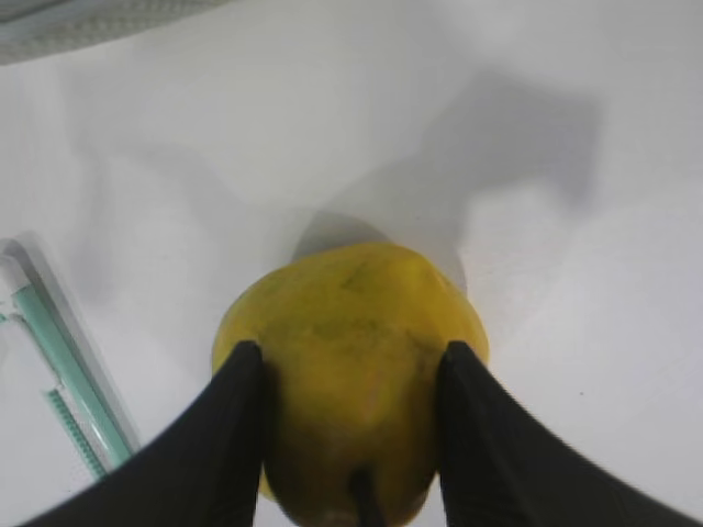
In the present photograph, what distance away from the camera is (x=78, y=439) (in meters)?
0.198

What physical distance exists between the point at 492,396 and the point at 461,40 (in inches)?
3.85

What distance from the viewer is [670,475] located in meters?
0.175

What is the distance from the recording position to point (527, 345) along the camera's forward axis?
16.9 cm

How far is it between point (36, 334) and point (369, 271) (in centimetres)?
12.8

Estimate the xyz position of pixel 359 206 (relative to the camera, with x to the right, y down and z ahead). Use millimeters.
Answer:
(2, -11, 164)

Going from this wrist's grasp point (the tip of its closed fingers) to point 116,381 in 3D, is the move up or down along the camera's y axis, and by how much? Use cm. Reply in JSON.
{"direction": "down", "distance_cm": 2.4}

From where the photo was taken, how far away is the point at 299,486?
9.7 cm

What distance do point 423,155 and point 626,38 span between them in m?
0.059

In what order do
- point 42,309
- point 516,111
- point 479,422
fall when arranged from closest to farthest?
point 479,422
point 516,111
point 42,309

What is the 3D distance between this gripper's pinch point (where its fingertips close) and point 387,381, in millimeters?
21

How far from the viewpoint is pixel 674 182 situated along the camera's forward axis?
0.489 ft

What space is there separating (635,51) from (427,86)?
0.176ft

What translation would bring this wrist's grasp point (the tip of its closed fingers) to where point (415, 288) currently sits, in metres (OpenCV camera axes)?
(0.015, -0.015, 0.000)

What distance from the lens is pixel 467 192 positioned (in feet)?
0.518

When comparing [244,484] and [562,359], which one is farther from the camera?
[562,359]

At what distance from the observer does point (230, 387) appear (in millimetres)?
94

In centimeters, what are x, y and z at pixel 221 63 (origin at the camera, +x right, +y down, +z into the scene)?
(-3.8, -5.2, 15.7)

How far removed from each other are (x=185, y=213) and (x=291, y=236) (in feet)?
0.115

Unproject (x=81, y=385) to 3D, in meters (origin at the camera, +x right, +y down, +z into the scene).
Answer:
(-0.095, 0.050, 0.191)

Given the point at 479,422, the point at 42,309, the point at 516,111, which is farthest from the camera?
the point at 42,309

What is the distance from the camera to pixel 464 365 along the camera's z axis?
0.102 metres

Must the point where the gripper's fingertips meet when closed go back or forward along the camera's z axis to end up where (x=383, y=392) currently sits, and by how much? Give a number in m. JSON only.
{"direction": "back", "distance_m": 0.021}

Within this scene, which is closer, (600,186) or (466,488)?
(466,488)

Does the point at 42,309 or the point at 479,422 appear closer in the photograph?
the point at 479,422

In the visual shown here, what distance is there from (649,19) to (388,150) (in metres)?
0.074

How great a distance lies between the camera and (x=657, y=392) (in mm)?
167
